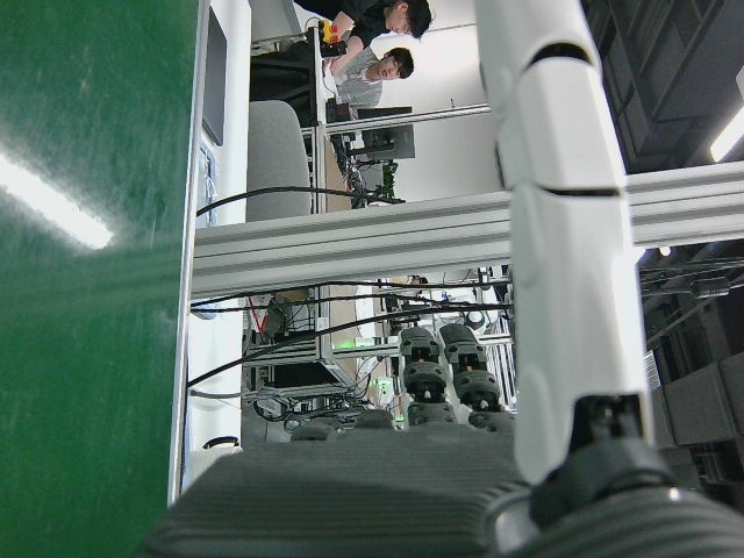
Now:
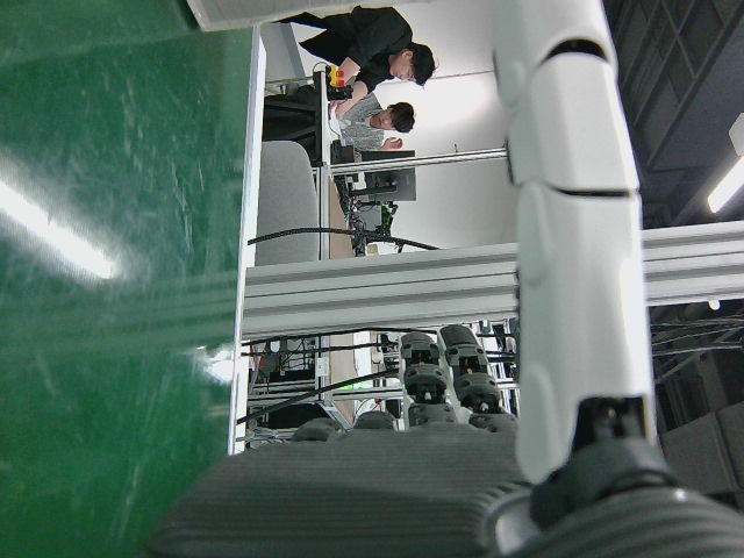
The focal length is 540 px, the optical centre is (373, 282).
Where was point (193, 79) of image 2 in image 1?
[124, 43]
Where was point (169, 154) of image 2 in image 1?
[96, 118]
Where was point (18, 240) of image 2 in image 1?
out of view
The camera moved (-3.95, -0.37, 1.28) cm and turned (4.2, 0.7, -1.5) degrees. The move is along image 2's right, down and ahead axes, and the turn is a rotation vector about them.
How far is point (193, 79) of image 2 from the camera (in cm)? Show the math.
Match in image 1: (124, 43)
Lens distortion: small
Without the rotation = (124, 43) rotated by (-4.2, -0.7, 1.5) degrees = (129, 81)
Parallax in x = 129 - 193 = -64 px
Pixels from centre = 129 - 373 = -244 px
Depth = (focal length * move right - pixels from centre * move ahead) / parallax = (540 * (-3.95) - (-244) * 1.28) / (-64) = (-2133 - (-312.32)) / (-64) = -1820.68 / (-64) = 28.4 cm
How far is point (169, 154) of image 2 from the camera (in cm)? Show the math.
Match in image 1: (96, 118)
Lens distortion: small
Without the rotation = (96, 118) rotated by (-4.2, -0.7, 1.5) degrees = (97, 152)
Parallax in x = 97 - 169 = -72 px
Pixels from centre = 97 - 373 = -276 px
Depth = (focal length * move right - pixels from centre * move ahead) / parallax = (540 * (-3.95) - (-276) * 1.28) / (-72) = (-2133 - (-353.28)) / (-72) = -1779.72 / (-72) = 24.7 cm
